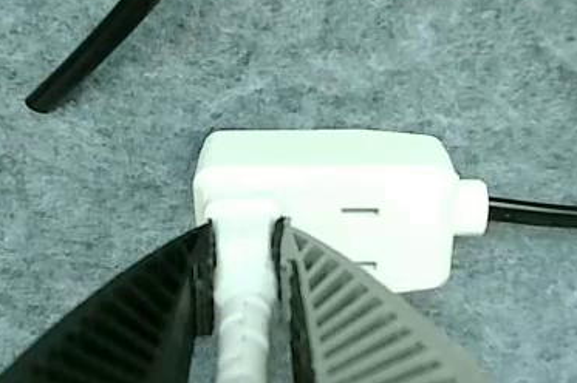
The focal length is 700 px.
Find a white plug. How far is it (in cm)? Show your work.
Position in the image: (382, 196)
Edges: (206, 142), (472, 234)
Size in the image = sqrt((472 - 206)^2 + (234 - 142)^2) = 281 px
Physical size: about 5.8 cm
Depth = focal length * physical size / size in the image = 700 * 5.8 / 281 = 14.4 cm
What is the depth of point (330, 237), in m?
0.135
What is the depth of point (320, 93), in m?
0.140
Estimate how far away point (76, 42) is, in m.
0.137
